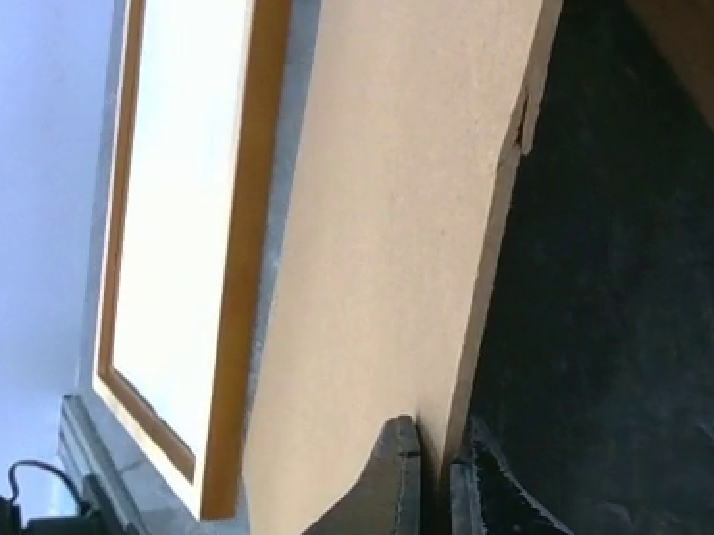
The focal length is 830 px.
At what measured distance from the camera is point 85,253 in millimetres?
1016

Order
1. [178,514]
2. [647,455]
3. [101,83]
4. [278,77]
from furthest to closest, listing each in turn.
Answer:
[101,83] → [178,514] → [278,77] → [647,455]

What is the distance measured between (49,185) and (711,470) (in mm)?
912

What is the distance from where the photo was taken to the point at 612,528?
0.224m

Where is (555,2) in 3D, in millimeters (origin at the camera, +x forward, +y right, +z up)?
(113, 27, 35)

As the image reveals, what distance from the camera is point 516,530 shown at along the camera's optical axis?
0.088m

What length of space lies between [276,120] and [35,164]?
1.950ft

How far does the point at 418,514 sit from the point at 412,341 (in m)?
0.057

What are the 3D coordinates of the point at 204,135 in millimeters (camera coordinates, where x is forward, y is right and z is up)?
(593, -102, 89)

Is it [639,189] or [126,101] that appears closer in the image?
[639,189]

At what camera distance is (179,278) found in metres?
0.626

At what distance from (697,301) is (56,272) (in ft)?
2.988

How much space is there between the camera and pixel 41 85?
0.970m

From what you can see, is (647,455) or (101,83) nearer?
(647,455)

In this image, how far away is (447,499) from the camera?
9.9 cm

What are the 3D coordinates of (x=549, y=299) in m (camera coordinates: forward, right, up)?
(0.257, 0.061, -0.010)

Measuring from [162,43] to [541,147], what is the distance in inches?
20.39

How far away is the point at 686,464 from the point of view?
0.668ft

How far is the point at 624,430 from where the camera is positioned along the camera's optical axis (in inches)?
8.82

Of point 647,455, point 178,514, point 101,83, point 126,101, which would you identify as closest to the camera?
point 647,455

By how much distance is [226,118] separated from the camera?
1.823 feet

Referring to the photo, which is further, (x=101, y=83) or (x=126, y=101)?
(x=101, y=83)

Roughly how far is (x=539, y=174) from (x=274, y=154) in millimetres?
235
